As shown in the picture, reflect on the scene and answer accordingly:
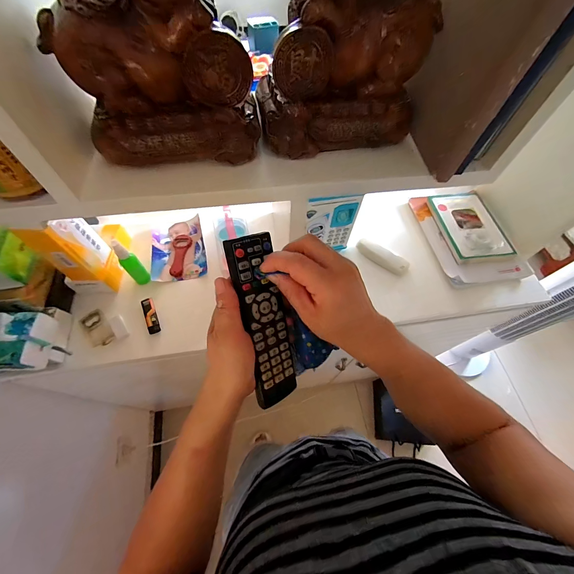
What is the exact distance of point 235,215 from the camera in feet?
2.180

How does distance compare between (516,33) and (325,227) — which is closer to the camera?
(516,33)

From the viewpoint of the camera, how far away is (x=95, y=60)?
0.930ft

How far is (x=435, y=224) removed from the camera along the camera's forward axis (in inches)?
28.03

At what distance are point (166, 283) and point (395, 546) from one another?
579 mm

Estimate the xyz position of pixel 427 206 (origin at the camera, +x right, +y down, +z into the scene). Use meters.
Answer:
(0.387, -0.221, 0.746)

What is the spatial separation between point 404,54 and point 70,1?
1.140 ft

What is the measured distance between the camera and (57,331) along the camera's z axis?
20.01 inches

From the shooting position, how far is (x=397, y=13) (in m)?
0.298

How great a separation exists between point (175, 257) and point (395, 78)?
0.543m

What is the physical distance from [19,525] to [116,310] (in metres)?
0.472

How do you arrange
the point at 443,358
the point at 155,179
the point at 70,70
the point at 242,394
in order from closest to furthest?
the point at 242,394 < the point at 70,70 < the point at 155,179 < the point at 443,358

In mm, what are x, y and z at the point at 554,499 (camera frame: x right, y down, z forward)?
(241, 191, 244)

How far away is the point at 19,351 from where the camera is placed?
0.430m

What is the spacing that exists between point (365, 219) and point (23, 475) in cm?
98.4

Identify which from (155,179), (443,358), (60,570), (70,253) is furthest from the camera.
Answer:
(443,358)

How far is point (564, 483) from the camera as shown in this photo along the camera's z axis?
24.6cm

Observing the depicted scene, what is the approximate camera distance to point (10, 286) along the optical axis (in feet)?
1.527

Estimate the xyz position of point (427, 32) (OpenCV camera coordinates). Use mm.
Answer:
(158, -287, 306)

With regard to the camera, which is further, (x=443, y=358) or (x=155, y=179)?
(x=443, y=358)

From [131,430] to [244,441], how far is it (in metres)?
0.679

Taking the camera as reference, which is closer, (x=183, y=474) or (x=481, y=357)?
(x=183, y=474)

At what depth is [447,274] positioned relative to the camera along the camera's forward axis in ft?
2.114
